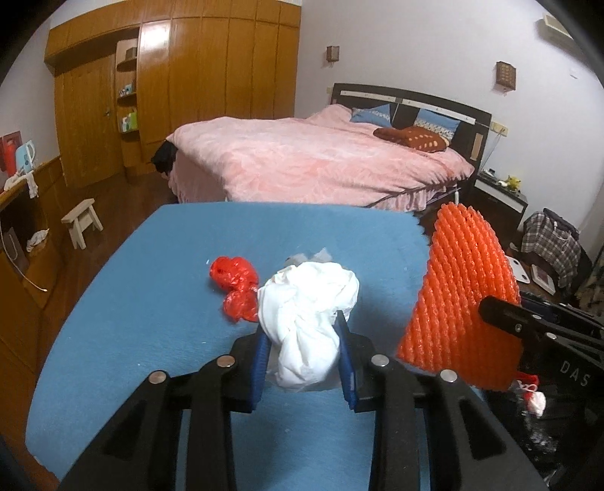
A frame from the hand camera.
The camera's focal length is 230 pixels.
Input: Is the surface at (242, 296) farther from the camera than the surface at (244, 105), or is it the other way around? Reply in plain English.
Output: For the surface at (242, 296) versus the surface at (244, 105), the deeper object is the surface at (244, 105).
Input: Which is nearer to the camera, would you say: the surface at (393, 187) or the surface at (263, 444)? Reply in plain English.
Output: The surface at (393, 187) and the surface at (263, 444) differ in depth, and the closer of them is the surface at (263, 444).
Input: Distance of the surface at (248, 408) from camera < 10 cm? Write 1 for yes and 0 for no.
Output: 1
